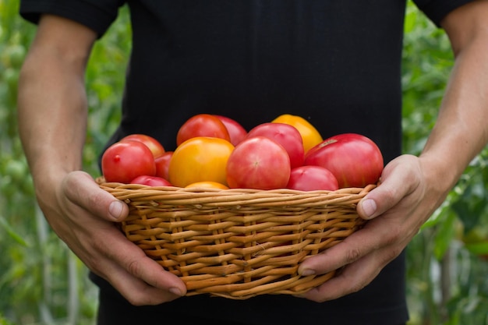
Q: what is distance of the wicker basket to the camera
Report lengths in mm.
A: 1120
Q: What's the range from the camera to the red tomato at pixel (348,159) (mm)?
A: 1185
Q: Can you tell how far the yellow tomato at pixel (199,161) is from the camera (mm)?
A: 1179
